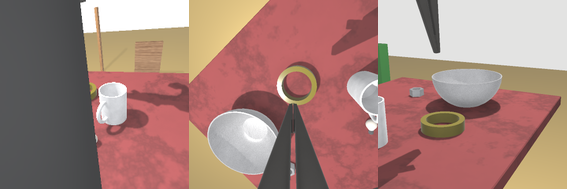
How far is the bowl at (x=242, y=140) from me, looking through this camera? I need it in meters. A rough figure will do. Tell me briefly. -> Looks like 0.42 meters.
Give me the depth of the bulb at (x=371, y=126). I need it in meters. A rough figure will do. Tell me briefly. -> Somewhere near 0.30 meters.
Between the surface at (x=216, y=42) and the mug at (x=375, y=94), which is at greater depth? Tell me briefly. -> The surface at (x=216, y=42), by depth.
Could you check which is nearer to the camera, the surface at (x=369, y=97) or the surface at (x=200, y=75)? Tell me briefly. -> The surface at (x=369, y=97).
